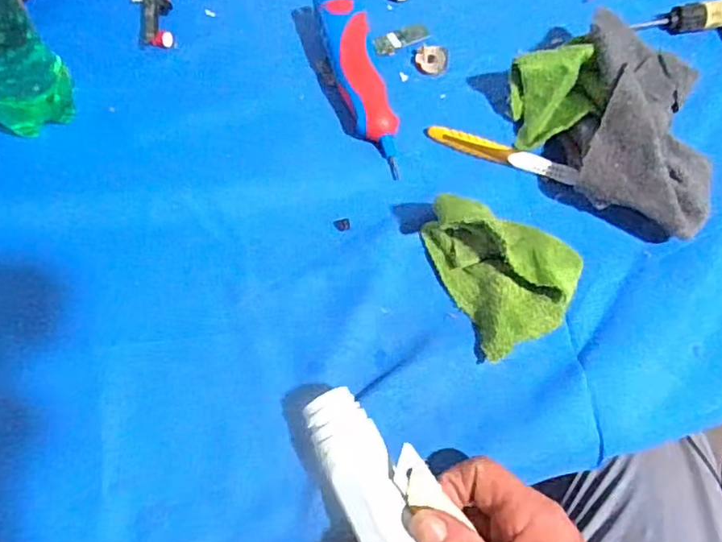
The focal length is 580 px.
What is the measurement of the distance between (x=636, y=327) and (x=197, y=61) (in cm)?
37.2

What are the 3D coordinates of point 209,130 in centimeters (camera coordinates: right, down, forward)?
(-11.1, -10.4, 43.0)

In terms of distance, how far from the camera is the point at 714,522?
405mm

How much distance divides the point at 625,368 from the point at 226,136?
31.2 centimetres

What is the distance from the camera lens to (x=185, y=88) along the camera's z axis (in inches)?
17.52

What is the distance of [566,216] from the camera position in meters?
0.394

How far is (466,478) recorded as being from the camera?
302 mm

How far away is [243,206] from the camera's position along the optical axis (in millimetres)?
402

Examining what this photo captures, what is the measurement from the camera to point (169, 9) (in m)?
0.471

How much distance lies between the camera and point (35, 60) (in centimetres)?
38.5

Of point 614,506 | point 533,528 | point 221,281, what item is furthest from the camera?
point 614,506

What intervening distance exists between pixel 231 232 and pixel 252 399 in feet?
0.373

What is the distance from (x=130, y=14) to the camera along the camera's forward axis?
47.5 centimetres

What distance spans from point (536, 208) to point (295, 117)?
18.7 cm

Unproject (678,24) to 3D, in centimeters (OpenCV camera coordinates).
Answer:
(25.2, -19.6, 45.3)

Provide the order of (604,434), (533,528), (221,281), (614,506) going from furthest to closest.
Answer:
1. (614,506)
2. (221,281)
3. (604,434)
4. (533,528)

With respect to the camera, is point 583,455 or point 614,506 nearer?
point 583,455

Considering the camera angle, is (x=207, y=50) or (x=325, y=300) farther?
(x=207, y=50)

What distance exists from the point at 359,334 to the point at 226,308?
87 millimetres

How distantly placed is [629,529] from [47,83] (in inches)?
20.14

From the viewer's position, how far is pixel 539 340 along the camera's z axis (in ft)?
1.151

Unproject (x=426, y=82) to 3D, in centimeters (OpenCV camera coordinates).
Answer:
(5.0, -14.4, 44.2)

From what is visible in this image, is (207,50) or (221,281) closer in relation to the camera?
(221,281)
